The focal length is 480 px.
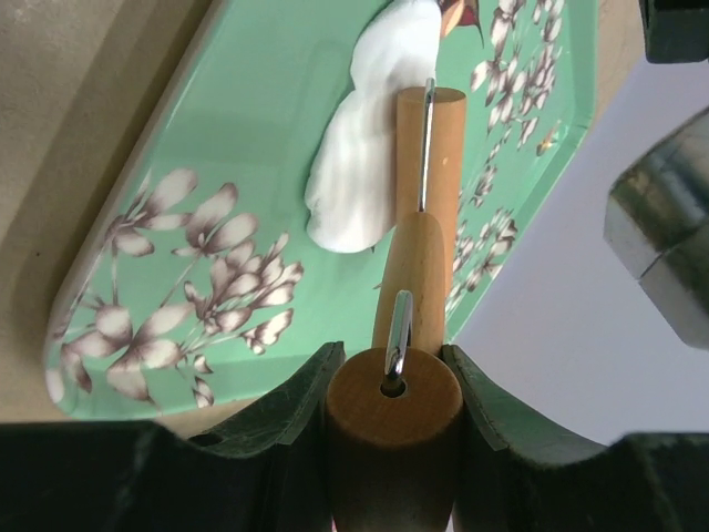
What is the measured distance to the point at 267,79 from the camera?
0.538 feet

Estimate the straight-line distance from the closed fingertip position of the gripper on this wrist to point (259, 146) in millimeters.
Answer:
90

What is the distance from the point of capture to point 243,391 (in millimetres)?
240

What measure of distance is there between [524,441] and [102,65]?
130 millimetres

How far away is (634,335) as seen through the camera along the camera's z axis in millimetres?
560

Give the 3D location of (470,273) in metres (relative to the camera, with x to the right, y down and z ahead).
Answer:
(0.122, 0.008, 0.495)

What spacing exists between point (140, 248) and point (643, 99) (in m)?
0.642

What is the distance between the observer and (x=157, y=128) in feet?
0.466

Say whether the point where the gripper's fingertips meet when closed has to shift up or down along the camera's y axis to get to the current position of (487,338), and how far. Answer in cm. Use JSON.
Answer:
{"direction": "down", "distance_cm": 7.2}

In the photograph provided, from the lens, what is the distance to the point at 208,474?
0.046 m

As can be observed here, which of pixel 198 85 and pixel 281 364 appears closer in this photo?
pixel 198 85

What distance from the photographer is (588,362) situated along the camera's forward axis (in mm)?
582

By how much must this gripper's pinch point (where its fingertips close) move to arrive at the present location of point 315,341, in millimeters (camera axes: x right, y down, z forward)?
(-36, 19, 154)

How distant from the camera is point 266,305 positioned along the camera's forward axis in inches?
9.35

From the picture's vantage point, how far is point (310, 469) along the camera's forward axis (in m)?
0.092

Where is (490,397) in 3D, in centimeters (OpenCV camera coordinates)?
(2.8, 2.7, 9.6)

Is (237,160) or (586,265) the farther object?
(586,265)

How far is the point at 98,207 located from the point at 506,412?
12.7 centimetres

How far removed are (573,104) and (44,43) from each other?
0.456 metres

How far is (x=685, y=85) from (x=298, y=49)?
0.604 metres

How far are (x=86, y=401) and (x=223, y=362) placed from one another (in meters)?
0.076

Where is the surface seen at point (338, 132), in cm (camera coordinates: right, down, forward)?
(-0.6, -5.6, 20.4)

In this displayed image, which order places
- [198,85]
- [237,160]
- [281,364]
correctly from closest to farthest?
[198,85]
[237,160]
[281,364]

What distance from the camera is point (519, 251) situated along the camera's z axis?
2.099 feet

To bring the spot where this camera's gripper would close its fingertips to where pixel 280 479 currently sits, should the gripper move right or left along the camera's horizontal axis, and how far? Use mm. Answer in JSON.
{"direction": "left", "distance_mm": 23}

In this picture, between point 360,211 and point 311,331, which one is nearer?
point 360,211

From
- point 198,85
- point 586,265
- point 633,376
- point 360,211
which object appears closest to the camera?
point 198,85
